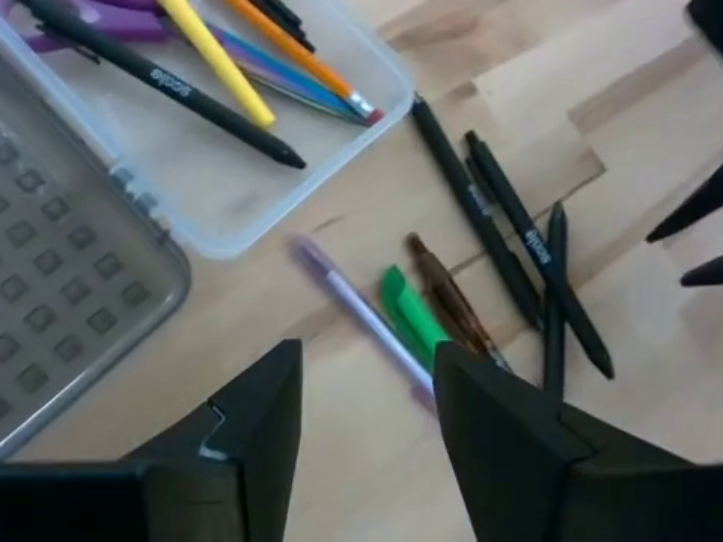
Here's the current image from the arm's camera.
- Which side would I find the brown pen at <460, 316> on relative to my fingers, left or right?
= right
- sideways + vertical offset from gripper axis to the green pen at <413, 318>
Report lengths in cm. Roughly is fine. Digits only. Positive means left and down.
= [-3, 4]
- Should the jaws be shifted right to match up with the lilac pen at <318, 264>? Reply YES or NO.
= NO
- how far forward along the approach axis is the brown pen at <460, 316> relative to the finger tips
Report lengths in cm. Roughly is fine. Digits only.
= 12
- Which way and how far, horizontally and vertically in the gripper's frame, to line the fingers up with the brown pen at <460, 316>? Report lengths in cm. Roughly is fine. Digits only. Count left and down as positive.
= [-6, 4]
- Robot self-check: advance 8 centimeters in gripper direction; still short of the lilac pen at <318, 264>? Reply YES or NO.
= YES
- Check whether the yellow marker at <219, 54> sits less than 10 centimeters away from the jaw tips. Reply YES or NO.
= NO
